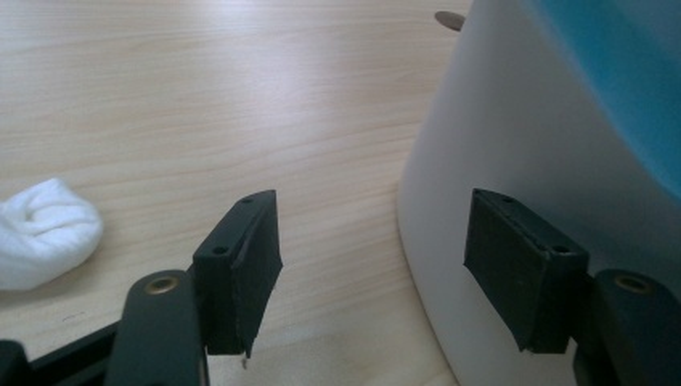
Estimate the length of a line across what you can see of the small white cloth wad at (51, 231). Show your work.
True size ≈ 4.0 cm
Endpoints: (51, 179), (51, 280)
Apparent size = 280 − 179 = 101 px
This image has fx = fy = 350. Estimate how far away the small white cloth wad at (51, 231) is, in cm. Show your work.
Distance = focal length × true size / apparent size = 350 × 4.0 / 101 = 13.9 cm
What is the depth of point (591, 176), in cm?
7.5
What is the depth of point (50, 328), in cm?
12.7
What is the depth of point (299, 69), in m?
0.265
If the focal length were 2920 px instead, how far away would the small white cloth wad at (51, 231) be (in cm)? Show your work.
Distance = focal length × true size / apparent size = 2920 × 4.0 / 101 = 115.6 cm
